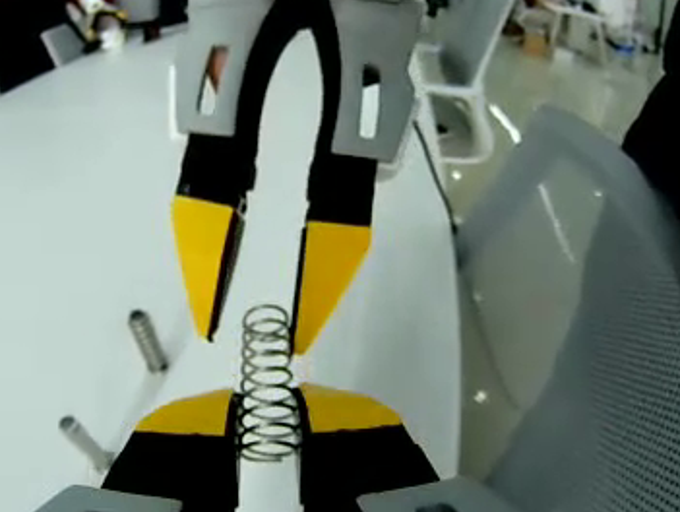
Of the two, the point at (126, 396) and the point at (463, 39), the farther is the point at (463, 39).
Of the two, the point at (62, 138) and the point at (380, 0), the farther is the point at (62, 138).
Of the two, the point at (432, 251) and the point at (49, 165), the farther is the point at (49, 165).
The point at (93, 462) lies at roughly 0.193 m from the camera.
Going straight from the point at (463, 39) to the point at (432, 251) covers 1.038 m.
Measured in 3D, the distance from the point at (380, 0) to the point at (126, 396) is 0.281 m.
